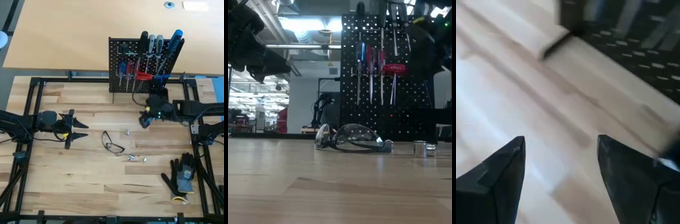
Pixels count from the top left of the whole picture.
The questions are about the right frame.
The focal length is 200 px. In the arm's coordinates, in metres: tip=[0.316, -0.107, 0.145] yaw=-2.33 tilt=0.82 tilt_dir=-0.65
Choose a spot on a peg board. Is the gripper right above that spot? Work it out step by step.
Peg board: pixel (667, 44)
Spot straight below the gripper: (565, 180)
Gap right in the picture ≈ 0.113 m
Gap up in the picture ≈ 0.122 m
Picture right, in the arm's axes = (cos(yaw), sin(yaw)) = (cos(-2.33), sin(-2.33)) = (-0.688, -0.725)
Picture up, in the arm's axes = (-sin(yaw), cos(yaw)) = (0.725, -0.688)
Move = gap right × picture right + gap up × picture up = 0.113 × (-0.688, -0.725) + 0.122 × (0.725, -0.688) = (0.011, -0.166) m
Target = tip + move = (0.316, -0.107) + (0.011, -0.166) = (0.327, -0.273) m
Distance to move = √(0.011² + (-0.166)²) = 0.166 m
Lined up (within 0.02 m)? 0.166 ≥ 0.02, so no
